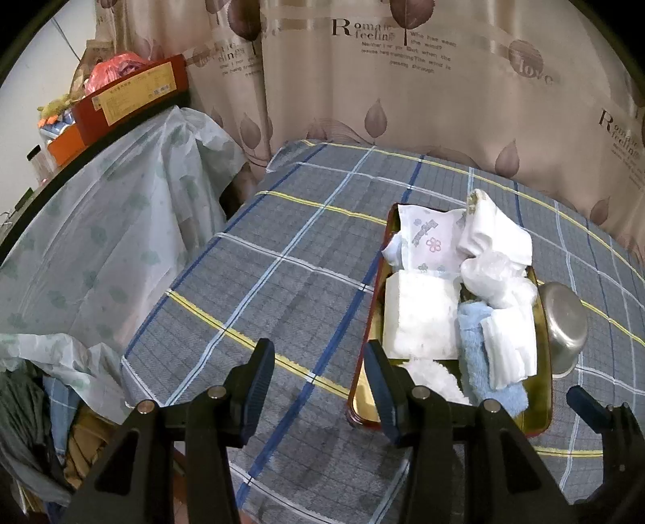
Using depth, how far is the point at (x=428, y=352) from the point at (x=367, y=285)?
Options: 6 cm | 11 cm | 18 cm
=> 11 cm
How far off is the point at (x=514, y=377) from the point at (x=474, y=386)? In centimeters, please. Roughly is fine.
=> 4 cm
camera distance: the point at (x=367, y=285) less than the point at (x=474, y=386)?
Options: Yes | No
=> No
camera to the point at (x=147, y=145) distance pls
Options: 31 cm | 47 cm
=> 47 cm
